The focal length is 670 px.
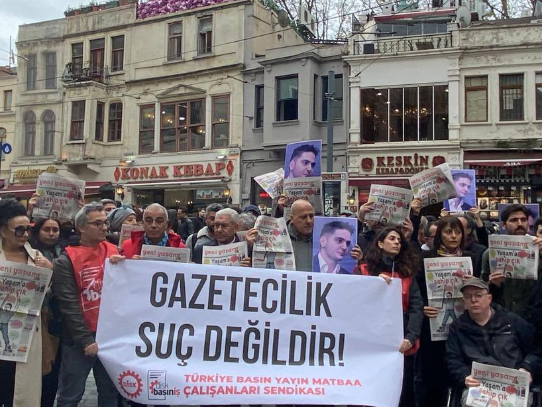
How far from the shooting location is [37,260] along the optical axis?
511 cm

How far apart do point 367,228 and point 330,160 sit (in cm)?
1856

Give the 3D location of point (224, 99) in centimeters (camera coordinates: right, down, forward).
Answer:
(-204, -463, 2932)

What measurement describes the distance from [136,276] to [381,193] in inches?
96.4

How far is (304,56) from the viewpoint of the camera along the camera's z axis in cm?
2692

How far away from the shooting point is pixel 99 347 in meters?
5.03

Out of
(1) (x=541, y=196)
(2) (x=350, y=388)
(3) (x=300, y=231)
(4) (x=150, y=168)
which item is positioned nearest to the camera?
(2) (x=350, y=388)

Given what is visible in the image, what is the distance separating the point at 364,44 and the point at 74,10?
15.9 meters

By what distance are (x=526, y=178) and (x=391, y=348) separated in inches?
802

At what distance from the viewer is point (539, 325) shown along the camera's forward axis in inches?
189

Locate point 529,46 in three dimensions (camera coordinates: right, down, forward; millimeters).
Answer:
(9492, -5788, 23754)

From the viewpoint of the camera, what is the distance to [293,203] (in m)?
6.44

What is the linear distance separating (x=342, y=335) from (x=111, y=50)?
2973 cm

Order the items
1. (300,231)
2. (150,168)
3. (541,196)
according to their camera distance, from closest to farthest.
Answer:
(300,231) → (541,196) → (150,168)

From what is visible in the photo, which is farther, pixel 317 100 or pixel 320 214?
pixel 317 100

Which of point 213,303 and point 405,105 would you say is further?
point 405,105

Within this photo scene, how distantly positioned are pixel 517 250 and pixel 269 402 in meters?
2.31

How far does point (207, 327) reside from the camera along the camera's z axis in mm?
5109

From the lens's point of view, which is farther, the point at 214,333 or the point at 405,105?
the point at 405,105

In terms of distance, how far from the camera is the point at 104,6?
3291cm

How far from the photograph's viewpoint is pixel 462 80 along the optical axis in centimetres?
2473

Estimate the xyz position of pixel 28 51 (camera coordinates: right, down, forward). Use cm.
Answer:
(-1237, -780, 3428)

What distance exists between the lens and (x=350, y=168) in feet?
85.1
